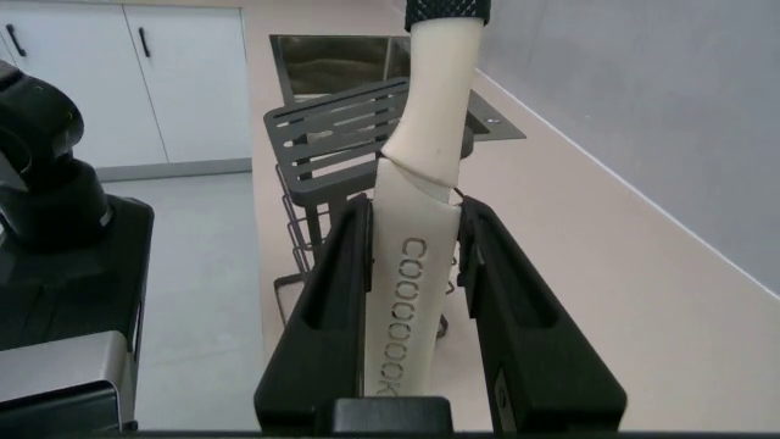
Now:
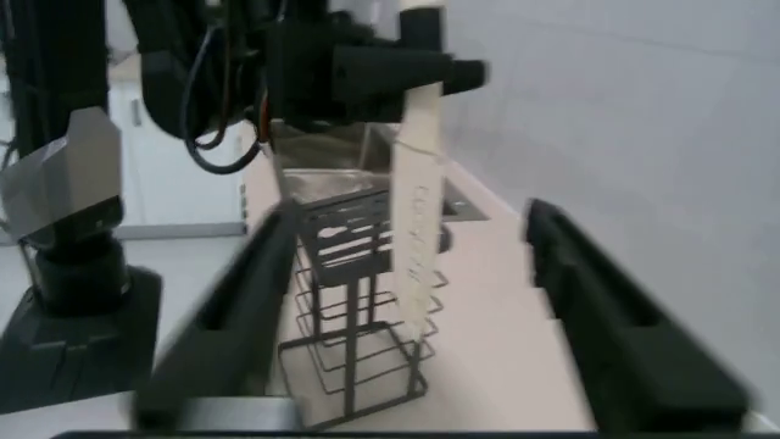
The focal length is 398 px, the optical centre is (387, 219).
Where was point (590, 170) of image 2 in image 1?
[654, 70]
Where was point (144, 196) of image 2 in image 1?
[164, 133]
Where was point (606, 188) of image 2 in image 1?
[674, 91]
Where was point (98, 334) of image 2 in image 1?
[76, 271]
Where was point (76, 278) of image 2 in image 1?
[42, 209]
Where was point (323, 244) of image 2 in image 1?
[303, 153]
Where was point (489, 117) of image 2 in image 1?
[528, 18]
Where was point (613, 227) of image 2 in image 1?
[680, 140]
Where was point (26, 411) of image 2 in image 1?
out of view
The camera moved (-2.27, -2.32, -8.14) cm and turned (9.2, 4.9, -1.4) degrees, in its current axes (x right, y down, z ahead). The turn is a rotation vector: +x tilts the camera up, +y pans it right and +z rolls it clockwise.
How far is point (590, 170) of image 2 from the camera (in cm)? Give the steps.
Match in image 1: (654, 70)
Lens distortion: small
With the camera's turn undone = (654, 70) rotated by (-9.2, -4.9, 1.4) degrees = (600, 150)
Shift in y = 150 - 170 = -20 px
Pixels from centre = 150 - 219 = -69 px
Depth = (focal length * move down - pixels from centre * move ahead) / shift = (398 * (-2.32) - (-69) * (-8.14)) / (-20) = (-923.36 - 561.66) / (-20) = -1485.02 / (-20) = 74.3 cm
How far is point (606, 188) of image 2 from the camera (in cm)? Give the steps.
Match in image 1: (674, 91)
Lens distortion: small
With the camera's turn undone = (674, 91) rotated by (-9.2, -4.9, 1.4) degrees = (618, 169)
Shift in y = 169 - 188 = -19 px
Pixels from centre = 169 - 219 = -50 px
Depth = (focal length * move down - pixels from centre * move ahead) / shift = (398 * (-2.32) - (-50) * (-8.14)) / (-19) = (-923.36 - 407) / (-19) = -1330.36 / (-19) = 70.0 cm
